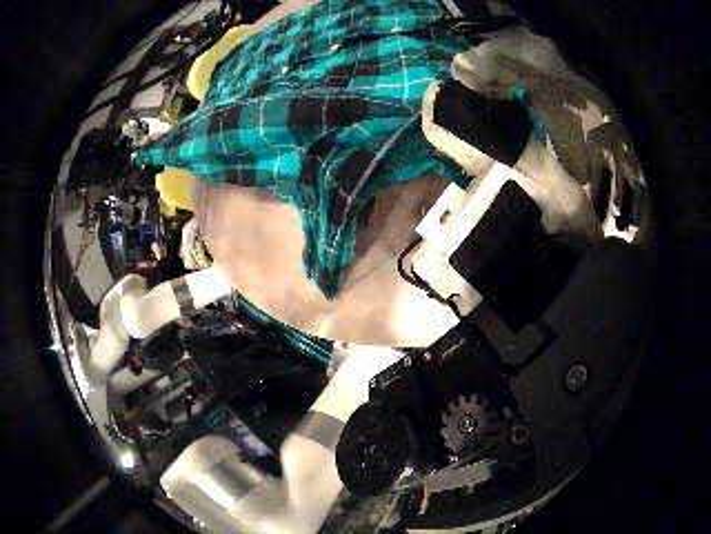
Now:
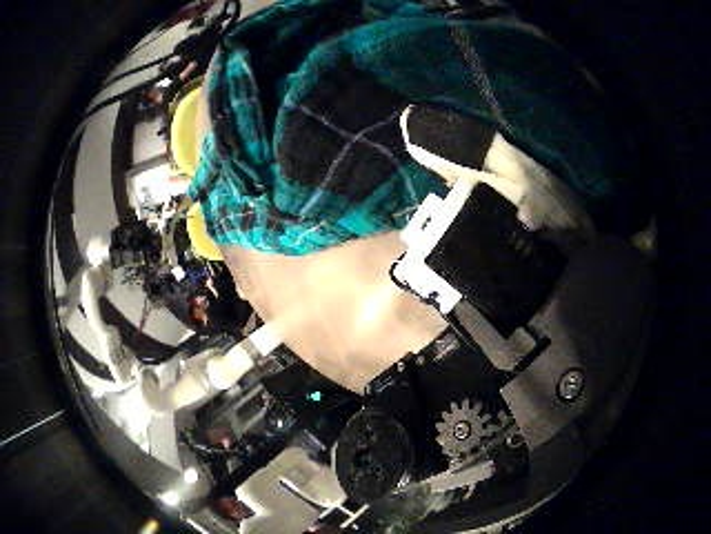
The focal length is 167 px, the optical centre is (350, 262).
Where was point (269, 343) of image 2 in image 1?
[212, 292]
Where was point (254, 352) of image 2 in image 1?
[185, 298]
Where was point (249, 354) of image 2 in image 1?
[178, 300]
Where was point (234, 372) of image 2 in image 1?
[155, 320]
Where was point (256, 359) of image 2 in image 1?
[185, 307]
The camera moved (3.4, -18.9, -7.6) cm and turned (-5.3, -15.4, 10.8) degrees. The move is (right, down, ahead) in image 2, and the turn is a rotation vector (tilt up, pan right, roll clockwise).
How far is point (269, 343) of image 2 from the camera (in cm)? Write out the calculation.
Same point in image 1: (212, 292)
Lens distortion: too large to triangulate
Depth ~ 53.1 cm
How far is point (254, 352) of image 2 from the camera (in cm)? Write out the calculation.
Same point in image 1: (185, 298)
Lens distortion: too large to triangulate
Depth ~ 48.5 cm
